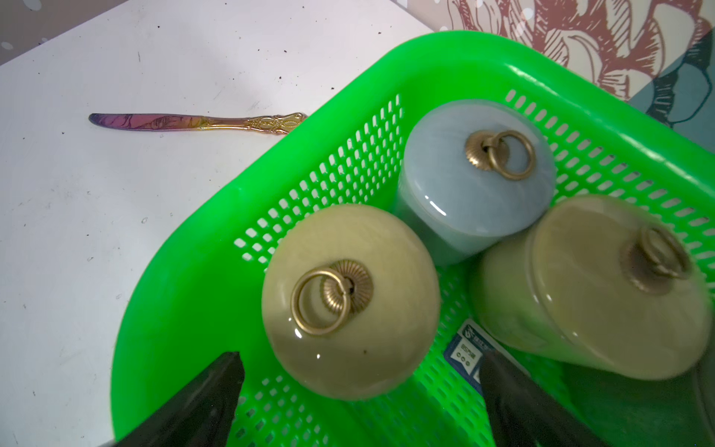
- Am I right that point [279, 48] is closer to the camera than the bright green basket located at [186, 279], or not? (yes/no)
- No.
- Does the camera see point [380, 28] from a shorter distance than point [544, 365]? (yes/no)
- No.
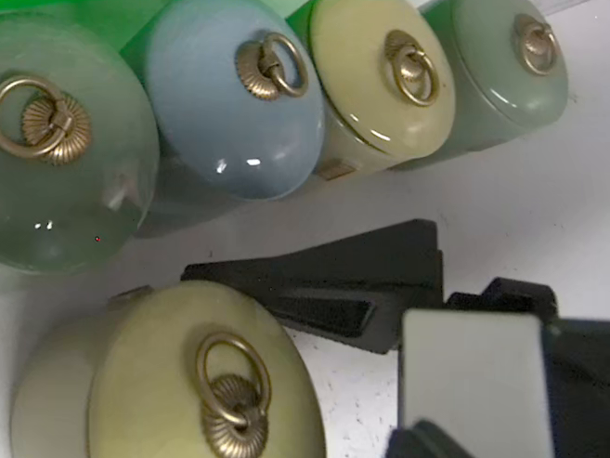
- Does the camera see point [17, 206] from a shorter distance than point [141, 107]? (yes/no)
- Yes.
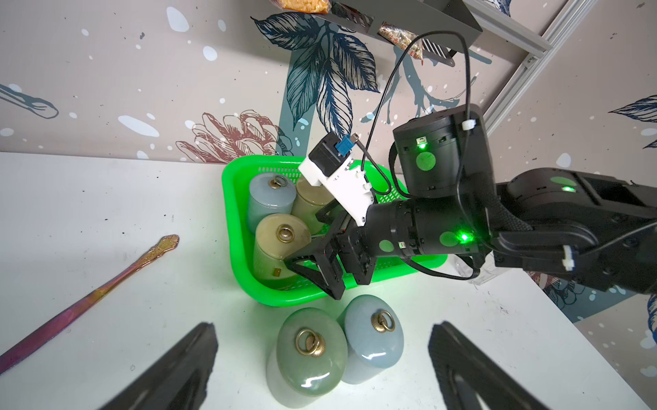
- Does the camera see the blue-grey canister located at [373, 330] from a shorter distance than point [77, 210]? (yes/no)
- Yes.
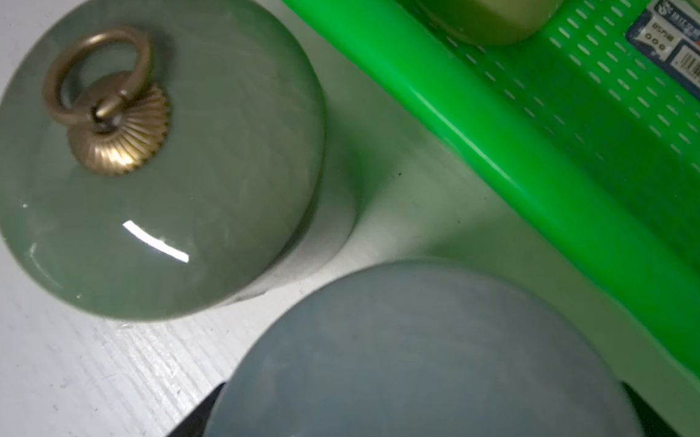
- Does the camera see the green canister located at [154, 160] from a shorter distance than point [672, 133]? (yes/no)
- Yes.
